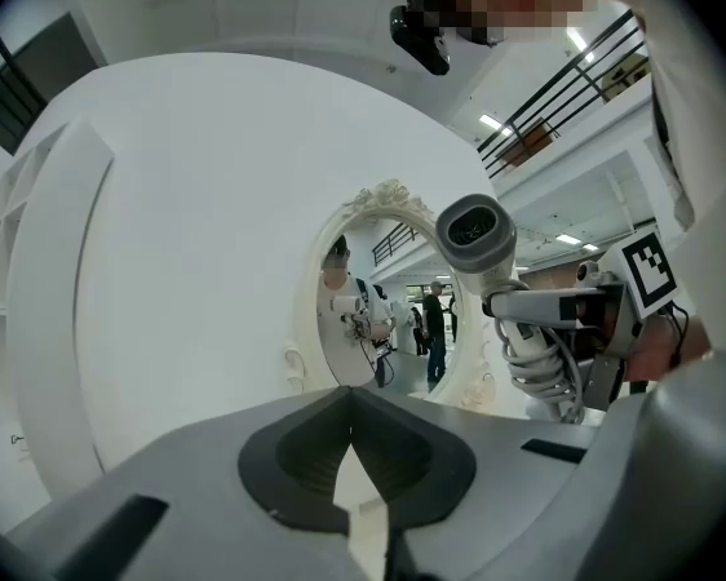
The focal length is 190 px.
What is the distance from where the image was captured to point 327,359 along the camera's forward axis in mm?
454

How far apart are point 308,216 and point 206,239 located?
0.860 feet

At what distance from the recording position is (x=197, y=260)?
1.204ft

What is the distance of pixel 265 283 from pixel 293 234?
13.9 centimetres

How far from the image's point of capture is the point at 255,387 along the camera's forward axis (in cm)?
37.1

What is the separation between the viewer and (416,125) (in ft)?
2.292

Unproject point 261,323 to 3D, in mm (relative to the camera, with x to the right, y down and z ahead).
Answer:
(-226, 74, 398)

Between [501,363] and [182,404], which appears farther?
[501,363]

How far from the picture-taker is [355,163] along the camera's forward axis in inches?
21.31

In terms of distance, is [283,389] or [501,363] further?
[501,363]

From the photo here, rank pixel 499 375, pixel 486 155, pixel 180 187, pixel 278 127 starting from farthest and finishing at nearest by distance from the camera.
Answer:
pixel 486 155 → pixel 499 375 → pixel 278 127 → pixel 180 187

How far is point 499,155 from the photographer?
2.544m

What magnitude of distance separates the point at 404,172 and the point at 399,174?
0.101ft

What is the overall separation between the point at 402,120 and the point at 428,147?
16.6 cm

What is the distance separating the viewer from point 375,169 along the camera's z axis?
55.9 centimetres

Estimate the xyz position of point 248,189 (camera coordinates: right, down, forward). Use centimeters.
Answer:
(-29.7, -27.0, 43.0)

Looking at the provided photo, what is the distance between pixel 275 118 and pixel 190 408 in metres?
0.893

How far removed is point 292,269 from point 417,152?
0.646 meters

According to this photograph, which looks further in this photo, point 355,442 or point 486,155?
point 486,155

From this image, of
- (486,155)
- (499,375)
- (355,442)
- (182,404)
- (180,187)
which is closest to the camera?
(355,442)

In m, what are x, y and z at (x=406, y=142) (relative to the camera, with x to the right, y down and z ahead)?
(0.174, -0.568, 0.642)

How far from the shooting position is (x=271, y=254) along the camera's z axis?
1.397 feet

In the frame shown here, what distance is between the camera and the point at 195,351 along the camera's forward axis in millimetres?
338
